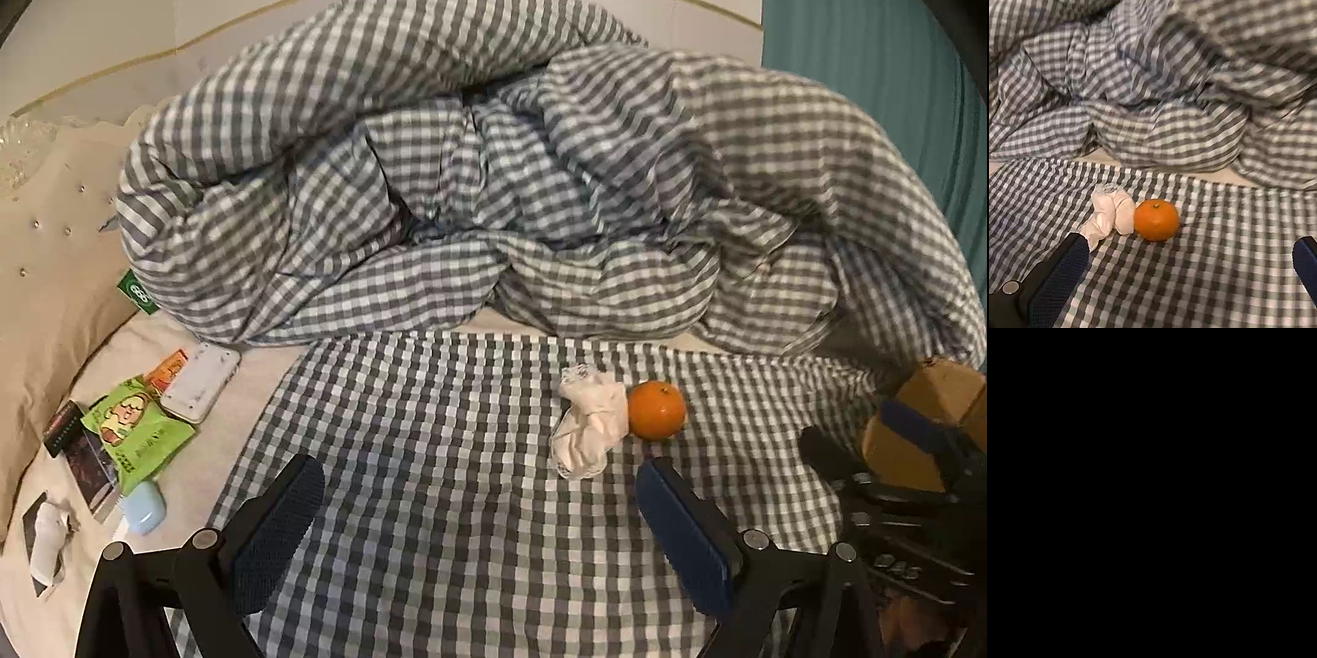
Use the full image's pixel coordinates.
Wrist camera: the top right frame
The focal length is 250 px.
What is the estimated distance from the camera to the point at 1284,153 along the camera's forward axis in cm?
30.9

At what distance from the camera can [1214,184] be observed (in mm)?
352

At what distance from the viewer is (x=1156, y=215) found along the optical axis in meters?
0.28

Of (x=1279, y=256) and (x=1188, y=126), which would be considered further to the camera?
(x=1188, y=126)

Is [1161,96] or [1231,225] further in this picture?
[1161,96]

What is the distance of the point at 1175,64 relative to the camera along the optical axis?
0.979 feet

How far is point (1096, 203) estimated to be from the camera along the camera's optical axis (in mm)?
304

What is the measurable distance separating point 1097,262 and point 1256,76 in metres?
0.30

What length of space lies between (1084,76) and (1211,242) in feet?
1.09

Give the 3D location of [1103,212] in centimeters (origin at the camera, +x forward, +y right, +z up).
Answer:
(29.5, -6.2, -5.9)

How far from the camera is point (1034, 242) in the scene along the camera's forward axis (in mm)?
309

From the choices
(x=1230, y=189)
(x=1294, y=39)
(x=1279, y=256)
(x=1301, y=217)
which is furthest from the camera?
(x=1230, y=189)

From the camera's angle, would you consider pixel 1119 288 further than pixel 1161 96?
No

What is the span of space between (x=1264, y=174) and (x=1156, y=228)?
0.18 meters

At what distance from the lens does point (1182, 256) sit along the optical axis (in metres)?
0.27

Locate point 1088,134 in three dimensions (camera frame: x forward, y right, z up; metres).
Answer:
(0.427, -0.115, 0.052)

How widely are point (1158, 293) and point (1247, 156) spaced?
24.1 centimetres

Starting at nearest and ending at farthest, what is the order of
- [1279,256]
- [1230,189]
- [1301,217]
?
[1279,256]
[1301,217]
[1230,189]

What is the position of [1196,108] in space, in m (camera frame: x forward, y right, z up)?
(0.358, 0.063, 0.082)

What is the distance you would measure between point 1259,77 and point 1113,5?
0.991 ft

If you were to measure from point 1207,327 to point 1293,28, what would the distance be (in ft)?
1.06

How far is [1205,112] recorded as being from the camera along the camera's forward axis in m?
0.35

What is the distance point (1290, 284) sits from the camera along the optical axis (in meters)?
0.22
